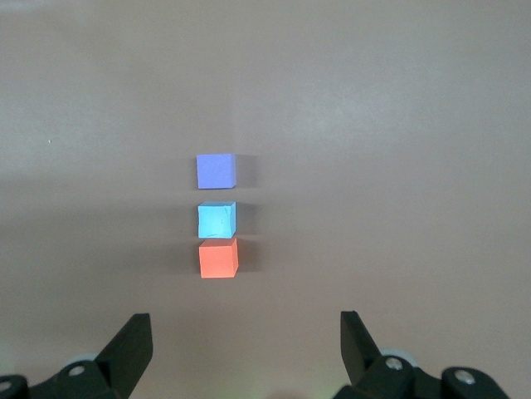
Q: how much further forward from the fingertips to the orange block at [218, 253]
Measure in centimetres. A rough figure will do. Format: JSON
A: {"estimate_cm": 42}
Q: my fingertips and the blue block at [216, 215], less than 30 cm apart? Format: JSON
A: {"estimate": false}
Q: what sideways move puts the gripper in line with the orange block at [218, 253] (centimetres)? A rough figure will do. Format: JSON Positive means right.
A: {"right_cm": -8}
